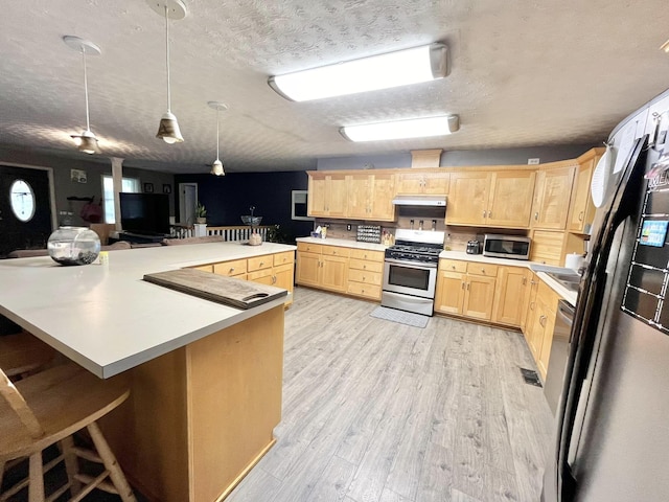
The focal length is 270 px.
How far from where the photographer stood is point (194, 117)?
3.13m

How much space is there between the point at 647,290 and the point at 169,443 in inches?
69.2

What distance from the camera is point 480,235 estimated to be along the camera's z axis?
4.06m

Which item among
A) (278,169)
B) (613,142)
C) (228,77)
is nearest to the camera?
(613,142)

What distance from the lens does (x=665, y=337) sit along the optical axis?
0.69 metres

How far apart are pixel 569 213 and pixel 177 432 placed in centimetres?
393

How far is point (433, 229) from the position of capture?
14.2ft

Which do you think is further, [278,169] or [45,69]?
[278,169]

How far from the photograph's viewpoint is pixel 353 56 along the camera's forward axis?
5.70 ft

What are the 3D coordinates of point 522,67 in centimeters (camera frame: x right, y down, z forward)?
(121, -118, 177)

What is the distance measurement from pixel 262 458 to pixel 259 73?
252 centimetres

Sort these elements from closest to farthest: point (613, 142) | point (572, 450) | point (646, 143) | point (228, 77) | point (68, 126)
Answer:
point (646, 143)
point (572, 450)
point (613, 142)
point (228, 77)
point (68, 126)

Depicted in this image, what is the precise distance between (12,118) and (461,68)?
522cm

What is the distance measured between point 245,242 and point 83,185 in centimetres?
616

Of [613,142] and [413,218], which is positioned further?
[413,218]

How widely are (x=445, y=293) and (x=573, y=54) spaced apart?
9.04 ft

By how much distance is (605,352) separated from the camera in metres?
0.90

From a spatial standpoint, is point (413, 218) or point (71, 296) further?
point (413, 218)

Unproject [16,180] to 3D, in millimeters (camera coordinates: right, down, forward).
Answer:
(-6845, -1517, 5902)

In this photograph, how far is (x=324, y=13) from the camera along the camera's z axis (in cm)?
136

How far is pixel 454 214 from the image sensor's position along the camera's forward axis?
3.95 m

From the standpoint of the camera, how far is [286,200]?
292 inches

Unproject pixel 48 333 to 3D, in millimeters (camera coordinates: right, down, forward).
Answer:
(-974, 280, 935)
